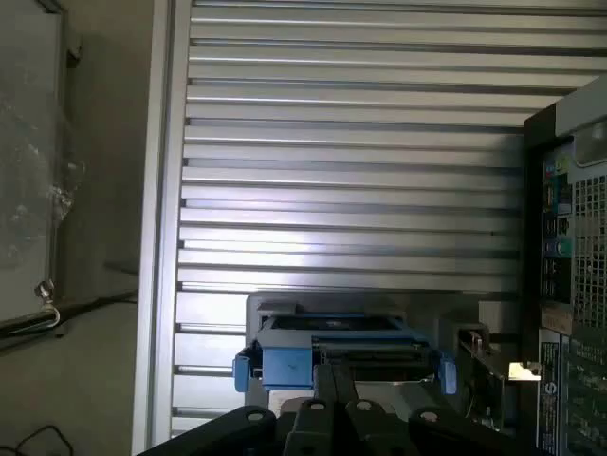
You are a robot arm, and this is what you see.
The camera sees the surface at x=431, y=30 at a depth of 36.2cm.
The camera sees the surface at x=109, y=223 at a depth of 121.3cm.
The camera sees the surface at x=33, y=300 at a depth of 107.9cm.
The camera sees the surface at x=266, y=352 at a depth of 19.4cm.
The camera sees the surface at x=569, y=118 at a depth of 28.4cm.
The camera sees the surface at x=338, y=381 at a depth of 13.2cm.
